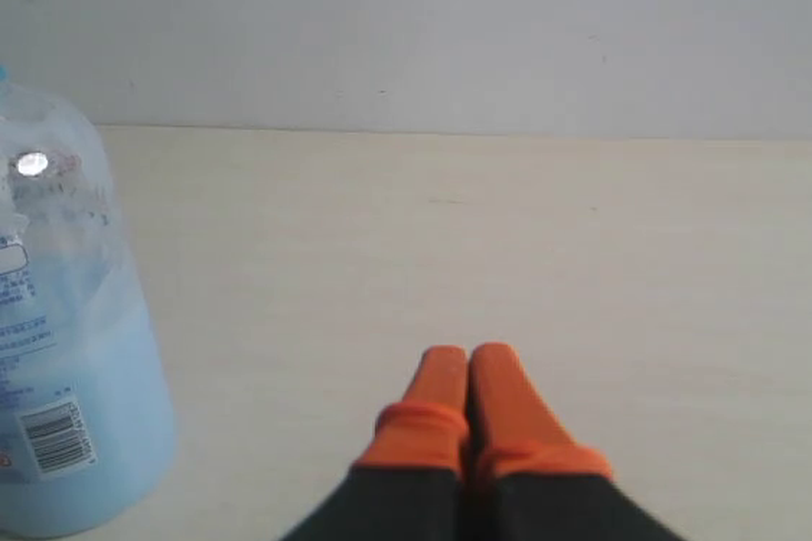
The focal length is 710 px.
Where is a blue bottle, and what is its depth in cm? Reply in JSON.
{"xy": [65, 358], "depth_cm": 27.7}
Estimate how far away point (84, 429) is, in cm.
29.4
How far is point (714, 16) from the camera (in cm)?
62.6
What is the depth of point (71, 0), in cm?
66.2
